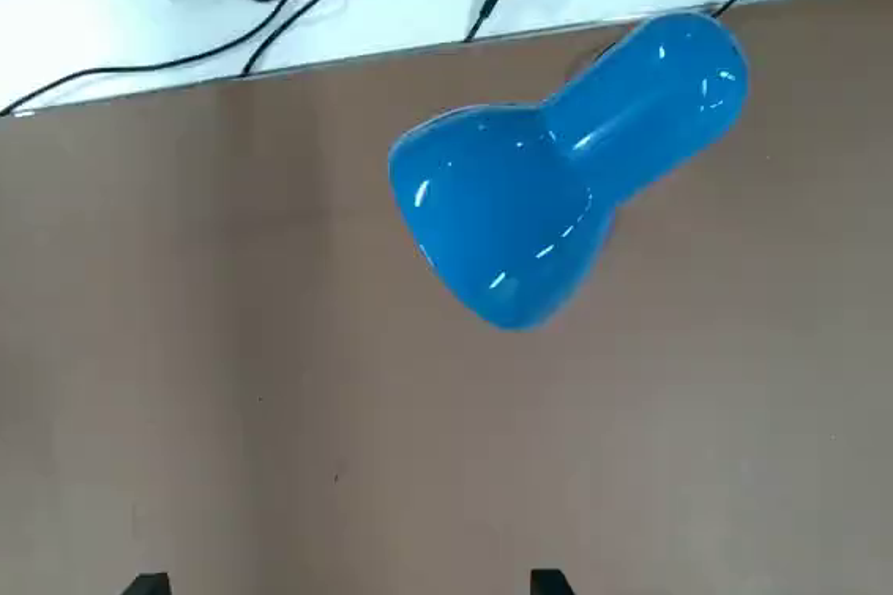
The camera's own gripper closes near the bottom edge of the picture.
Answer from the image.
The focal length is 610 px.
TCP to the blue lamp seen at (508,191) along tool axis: 100 millimeters
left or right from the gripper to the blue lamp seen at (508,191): Right
